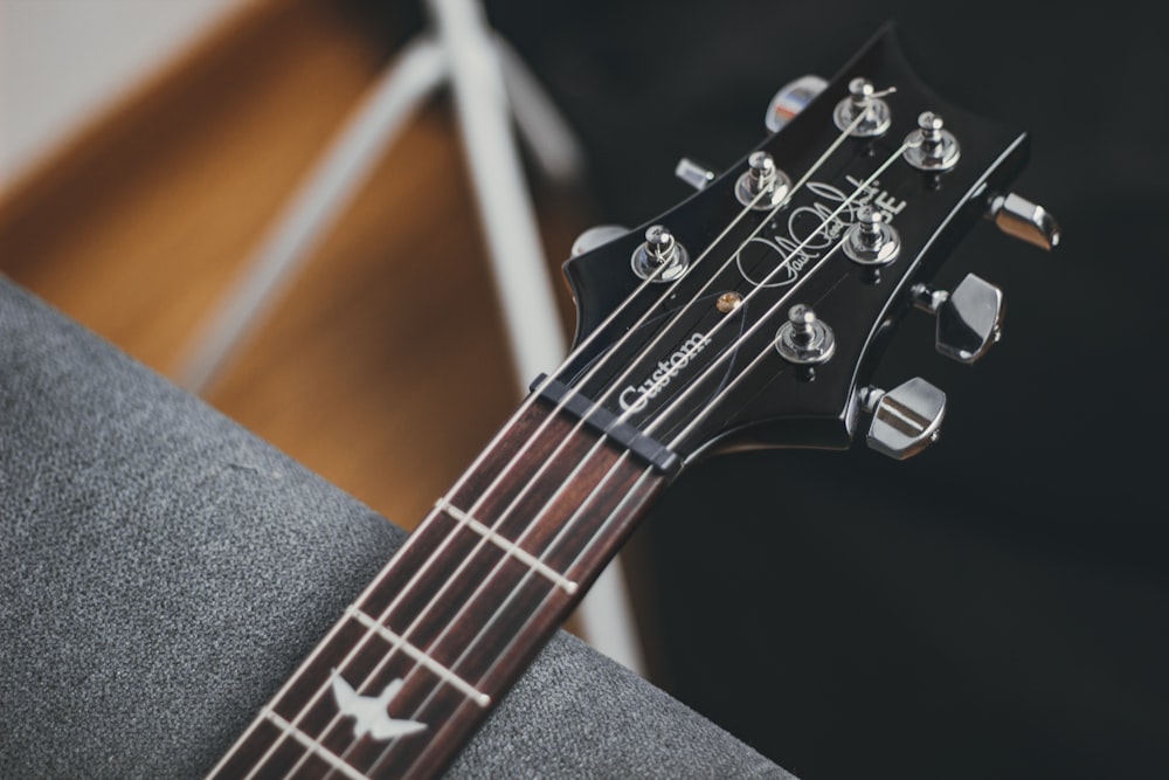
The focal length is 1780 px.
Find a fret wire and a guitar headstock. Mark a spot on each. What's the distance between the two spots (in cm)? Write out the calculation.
Fret wire: at (417, 658), depth ~ 44.5 cm
Guitar headstock: at (800, 274), depth ~ 49.1 cm
Offset in the image plane ~ 14.2 cm
Depth offset = 49.1 - 44.5 = 4.6 cm
Straight-line distance = sqrt(offset in the image plane**2 + depth offset**2) = sqrt(14.2**2 + 4.6**2) = 14.9 cm
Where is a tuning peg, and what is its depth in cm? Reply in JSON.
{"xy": [963, 317], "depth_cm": 48.5}
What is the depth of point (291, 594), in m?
0.478
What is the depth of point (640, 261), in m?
0.499
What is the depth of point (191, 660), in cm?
46.8
